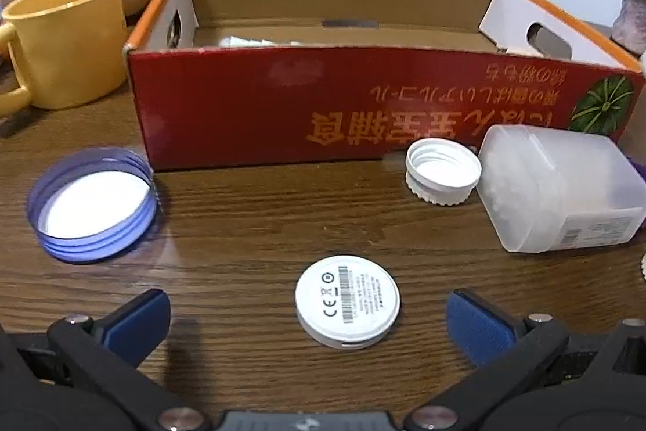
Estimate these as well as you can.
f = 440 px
Side to side, the width of the round white puck at (347, 302) is about 40 millimeters.
The yellow mug is at a depth of 244 millimeters.
Looking at the round white puck at (347, 302) and the cardboard box, what sits nearer the lens is the round white puck.
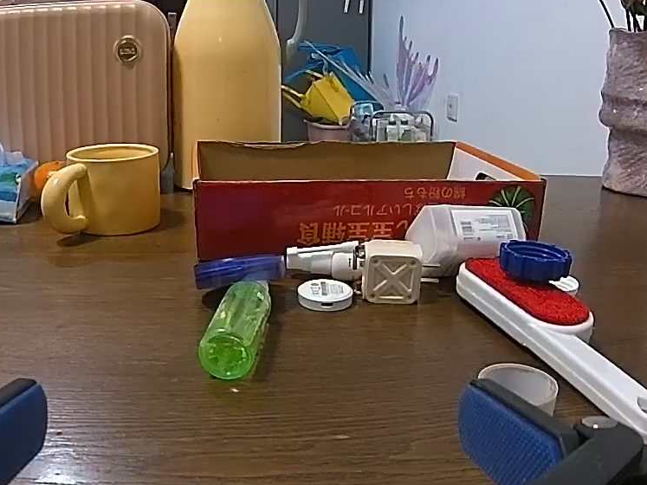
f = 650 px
Side to side, the width of the green bottle is about 31 millimeters.
The yellow mug is at a depth of 615 millimeters.
Looking at the red box and the green bottle, what sits nearer the lens is the green bottle.
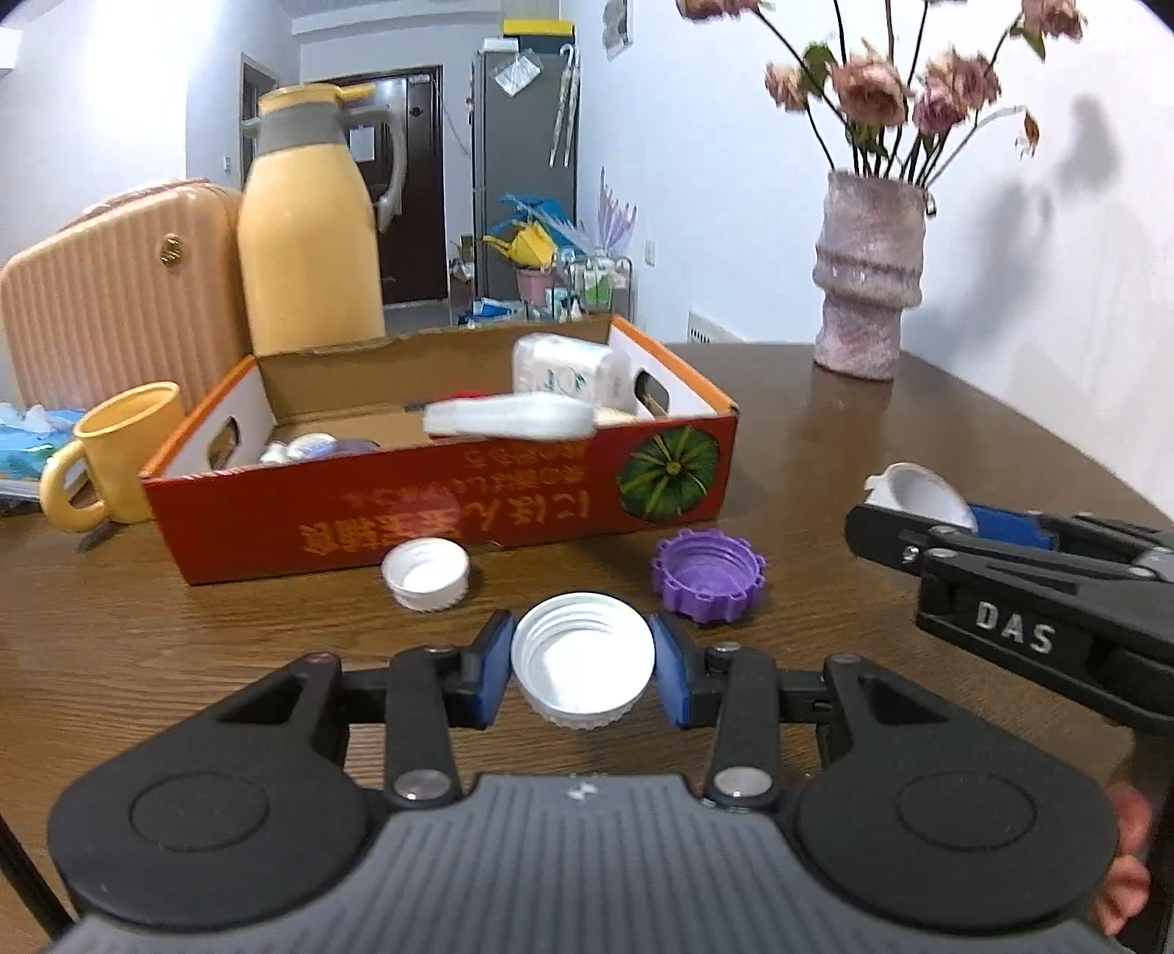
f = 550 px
Side to side, the width of the purple cap at (706, 574) is about 53 millimeters.
The box at (234, 518) is at a depth of 240 millimeters.
Looking at the white cap at (580, 654) and the yellow mug, what sits nearer the lens is the white cap.
